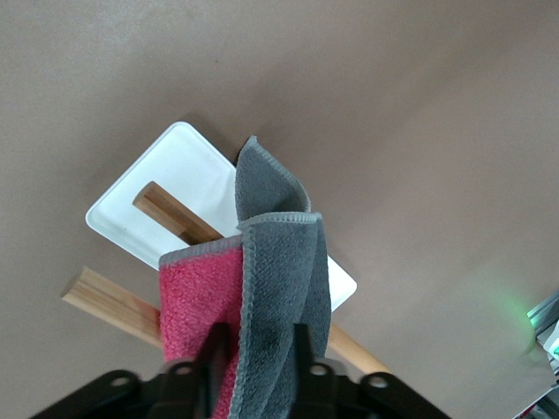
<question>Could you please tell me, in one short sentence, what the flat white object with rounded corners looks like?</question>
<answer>It looks like a white tray.</answer>
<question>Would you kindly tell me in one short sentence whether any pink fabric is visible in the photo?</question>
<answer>Yes, some pink fabric is visible.</answer>
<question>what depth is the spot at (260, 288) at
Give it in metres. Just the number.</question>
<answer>0.152</answer>
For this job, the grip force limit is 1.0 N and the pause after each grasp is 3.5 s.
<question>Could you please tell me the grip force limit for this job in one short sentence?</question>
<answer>The grip force limit is 1.0 N.</answer>
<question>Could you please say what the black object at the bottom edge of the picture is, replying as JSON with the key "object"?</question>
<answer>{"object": "robot gripper"}</answer>
